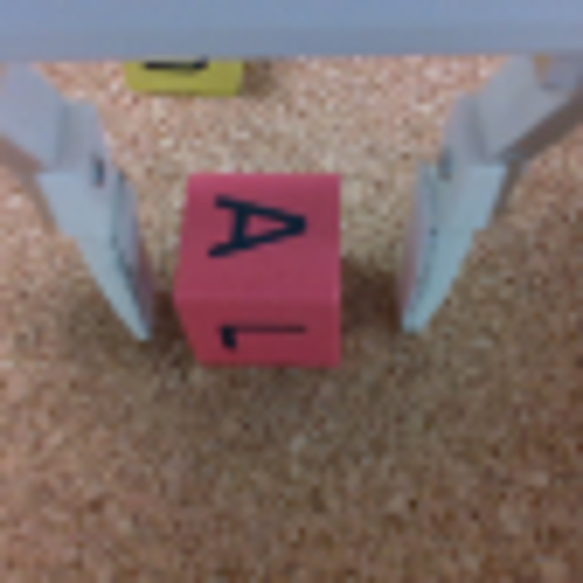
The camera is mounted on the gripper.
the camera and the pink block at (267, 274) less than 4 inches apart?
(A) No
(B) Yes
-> A
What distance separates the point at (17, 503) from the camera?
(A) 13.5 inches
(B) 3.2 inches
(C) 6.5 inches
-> C
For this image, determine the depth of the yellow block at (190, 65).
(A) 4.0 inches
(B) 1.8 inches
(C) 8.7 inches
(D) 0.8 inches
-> C
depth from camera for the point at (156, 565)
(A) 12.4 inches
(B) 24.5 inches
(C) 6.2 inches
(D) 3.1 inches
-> C
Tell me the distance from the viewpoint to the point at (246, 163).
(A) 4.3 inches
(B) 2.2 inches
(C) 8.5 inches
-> C
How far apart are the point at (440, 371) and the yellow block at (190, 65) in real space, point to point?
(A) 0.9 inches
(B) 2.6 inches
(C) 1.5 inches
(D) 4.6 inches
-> D
